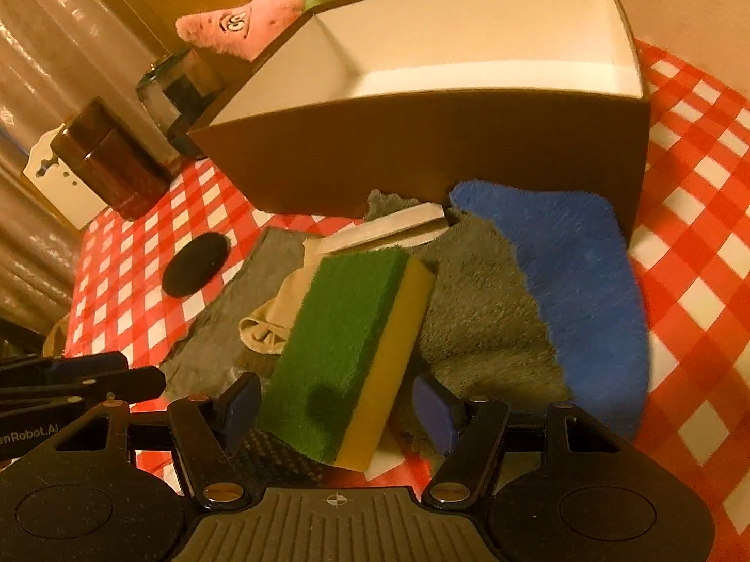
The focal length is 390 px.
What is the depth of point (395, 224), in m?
0.245
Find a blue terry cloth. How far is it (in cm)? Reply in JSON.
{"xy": [570, 249], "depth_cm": 15.7}
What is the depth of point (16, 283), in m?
1.413
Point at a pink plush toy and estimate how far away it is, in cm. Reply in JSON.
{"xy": [243, 30], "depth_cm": 44.7}
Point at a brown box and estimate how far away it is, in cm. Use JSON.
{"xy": [501, 75], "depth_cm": 33.0}
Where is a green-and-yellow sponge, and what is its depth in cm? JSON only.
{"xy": [338, 375], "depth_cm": 17.4}
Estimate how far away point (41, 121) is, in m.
1.043
